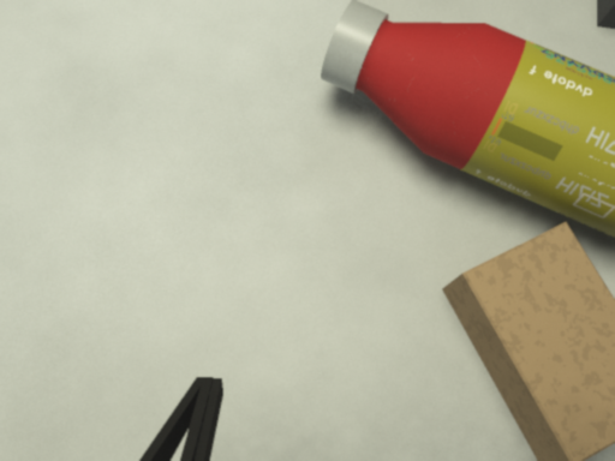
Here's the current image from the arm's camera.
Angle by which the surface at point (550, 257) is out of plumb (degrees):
90
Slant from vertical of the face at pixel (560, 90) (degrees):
88
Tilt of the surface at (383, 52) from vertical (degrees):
59
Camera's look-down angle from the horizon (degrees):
73
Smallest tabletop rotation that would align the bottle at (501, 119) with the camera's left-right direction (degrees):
25
